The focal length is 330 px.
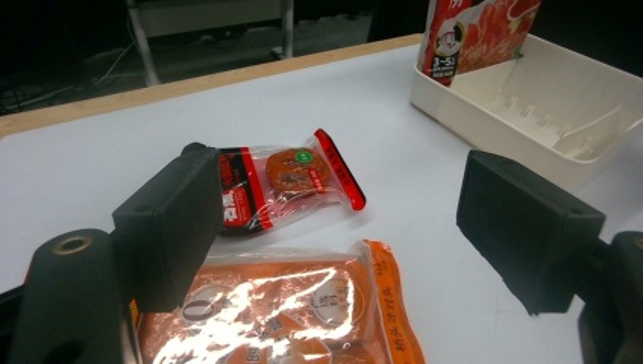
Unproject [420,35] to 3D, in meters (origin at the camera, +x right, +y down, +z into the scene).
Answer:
(0.206, -0.305, 0.680)

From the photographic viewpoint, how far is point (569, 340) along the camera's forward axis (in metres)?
0.232

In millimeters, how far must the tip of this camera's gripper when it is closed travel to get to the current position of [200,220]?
45

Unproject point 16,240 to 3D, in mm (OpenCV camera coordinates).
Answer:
(-234, 44, 251)

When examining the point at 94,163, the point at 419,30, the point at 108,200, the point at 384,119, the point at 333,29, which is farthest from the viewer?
the point at 333,29

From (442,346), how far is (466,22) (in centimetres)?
33.6

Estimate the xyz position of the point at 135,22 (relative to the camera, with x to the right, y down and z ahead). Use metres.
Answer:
(-0.798, -0.689, 1.402)

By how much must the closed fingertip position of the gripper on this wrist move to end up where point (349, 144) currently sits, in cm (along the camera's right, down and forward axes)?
(2.7, -3.8, 26.4)

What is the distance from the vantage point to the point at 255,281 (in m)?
0.226

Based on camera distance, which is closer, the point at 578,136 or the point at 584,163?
the point at 584,163

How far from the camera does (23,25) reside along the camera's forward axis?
1.297 metres

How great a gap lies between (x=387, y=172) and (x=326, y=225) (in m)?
0.098

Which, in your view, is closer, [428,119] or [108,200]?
[108,200]

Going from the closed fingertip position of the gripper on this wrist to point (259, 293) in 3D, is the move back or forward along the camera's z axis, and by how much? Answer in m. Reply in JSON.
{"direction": "forward", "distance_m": 0.110}

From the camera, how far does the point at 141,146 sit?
340mm

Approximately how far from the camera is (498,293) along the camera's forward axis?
0.835 feet

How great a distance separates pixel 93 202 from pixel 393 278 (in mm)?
260

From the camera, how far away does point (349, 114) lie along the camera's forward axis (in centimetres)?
41.6

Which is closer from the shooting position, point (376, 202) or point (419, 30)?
point (376, 202)

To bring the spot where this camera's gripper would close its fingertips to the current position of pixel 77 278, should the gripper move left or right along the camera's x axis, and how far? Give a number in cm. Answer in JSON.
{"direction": "left", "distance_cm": 4.7}

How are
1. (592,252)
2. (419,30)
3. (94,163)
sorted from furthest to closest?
1. (419,30)
2. (94,163)
3. (592,252)

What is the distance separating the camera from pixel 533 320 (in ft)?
0.789

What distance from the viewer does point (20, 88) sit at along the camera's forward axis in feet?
4.965

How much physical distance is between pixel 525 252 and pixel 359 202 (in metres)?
0.209

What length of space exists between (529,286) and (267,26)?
242.2 centimetres

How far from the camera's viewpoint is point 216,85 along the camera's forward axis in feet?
1.492

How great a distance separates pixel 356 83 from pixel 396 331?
1.157ft
